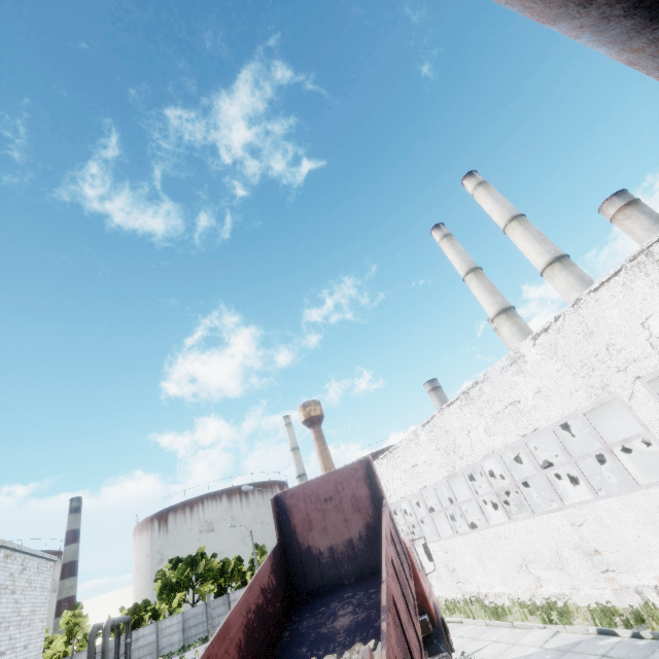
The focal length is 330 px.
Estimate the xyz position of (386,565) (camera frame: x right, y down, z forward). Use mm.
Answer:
(934, 3860, 5383)

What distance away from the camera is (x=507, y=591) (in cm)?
1367

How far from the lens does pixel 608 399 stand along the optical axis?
32.6ft

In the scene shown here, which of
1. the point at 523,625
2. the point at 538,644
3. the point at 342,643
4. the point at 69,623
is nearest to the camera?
the point at 342,643

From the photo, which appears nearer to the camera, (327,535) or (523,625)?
(327,535)

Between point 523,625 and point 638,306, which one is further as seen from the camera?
point 523,625

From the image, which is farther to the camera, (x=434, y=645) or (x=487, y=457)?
(x=487, y=457)

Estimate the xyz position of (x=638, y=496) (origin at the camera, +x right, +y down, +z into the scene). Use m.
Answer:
(8.83, 4.78, 9.41)

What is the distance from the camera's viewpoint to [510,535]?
13344mm

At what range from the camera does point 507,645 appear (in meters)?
10.4

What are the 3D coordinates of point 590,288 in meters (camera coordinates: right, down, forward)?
(8.02, -1.25, 10.12)

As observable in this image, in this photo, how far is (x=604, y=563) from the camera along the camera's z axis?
10.3m

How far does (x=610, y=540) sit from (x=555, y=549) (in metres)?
2.14

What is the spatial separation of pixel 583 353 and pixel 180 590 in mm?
56293

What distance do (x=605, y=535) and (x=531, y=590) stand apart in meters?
4.42

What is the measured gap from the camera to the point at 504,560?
539 inches

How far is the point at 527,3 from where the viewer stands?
2.77 feet

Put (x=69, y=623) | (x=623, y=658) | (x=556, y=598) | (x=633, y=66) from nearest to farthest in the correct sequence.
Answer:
(x=633, y=66), (x=623, y=658), (x=556, y=598), (x=69, y=623)

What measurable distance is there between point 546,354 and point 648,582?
6818mm

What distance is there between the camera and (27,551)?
2489 centimetres

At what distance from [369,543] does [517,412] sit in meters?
7.90

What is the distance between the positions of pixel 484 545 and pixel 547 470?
212 inches

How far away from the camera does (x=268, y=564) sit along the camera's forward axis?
7723 millimetres
